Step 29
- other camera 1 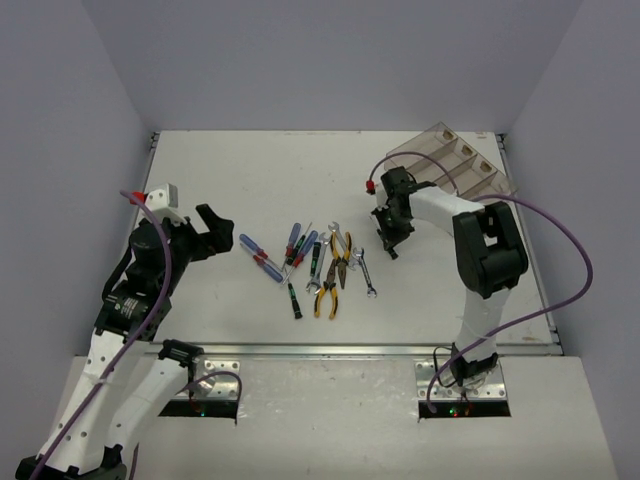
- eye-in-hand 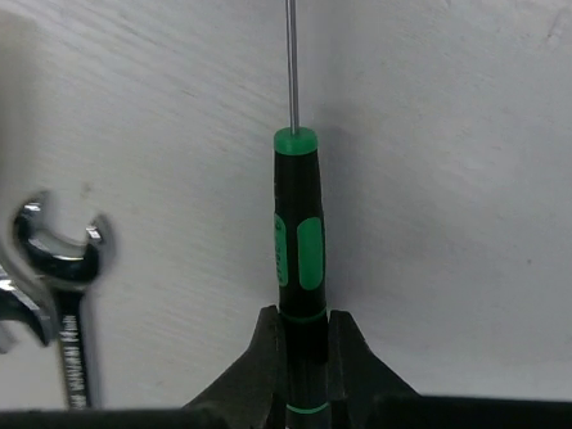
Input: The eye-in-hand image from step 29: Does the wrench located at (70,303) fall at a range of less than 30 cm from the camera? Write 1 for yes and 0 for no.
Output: 1
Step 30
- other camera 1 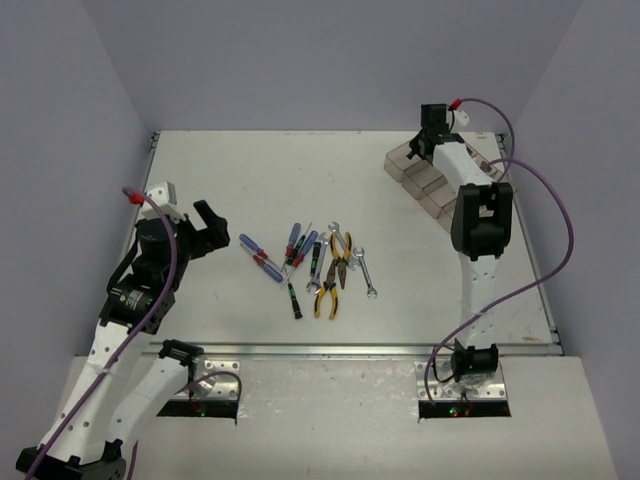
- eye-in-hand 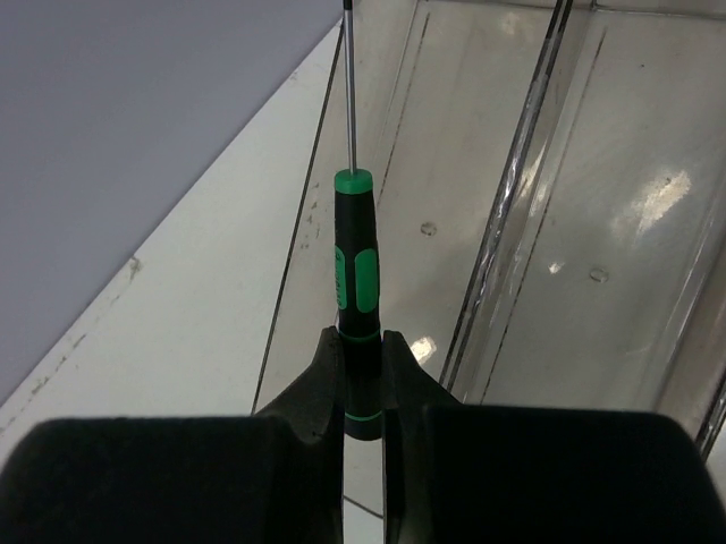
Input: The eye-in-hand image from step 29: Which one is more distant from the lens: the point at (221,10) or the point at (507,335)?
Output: point at (507,335)
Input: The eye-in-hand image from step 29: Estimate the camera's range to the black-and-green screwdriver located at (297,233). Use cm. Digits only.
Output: 12.5
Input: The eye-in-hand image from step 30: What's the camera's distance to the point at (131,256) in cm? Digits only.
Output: 31.6
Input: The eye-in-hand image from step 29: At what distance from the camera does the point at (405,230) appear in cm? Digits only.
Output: 14.1
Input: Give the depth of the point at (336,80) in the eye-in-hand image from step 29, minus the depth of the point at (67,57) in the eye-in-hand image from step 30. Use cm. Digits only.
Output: -5.4
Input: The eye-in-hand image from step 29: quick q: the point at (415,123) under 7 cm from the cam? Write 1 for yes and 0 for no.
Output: 0
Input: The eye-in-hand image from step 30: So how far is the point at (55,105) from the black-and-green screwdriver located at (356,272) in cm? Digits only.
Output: 16.4
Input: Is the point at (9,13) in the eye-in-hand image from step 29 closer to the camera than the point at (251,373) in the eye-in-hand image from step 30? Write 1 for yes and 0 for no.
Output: 1
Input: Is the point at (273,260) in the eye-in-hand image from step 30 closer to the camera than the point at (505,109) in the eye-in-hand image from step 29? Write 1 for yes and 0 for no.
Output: 0
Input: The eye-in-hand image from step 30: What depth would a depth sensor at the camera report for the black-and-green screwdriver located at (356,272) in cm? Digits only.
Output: 12.7
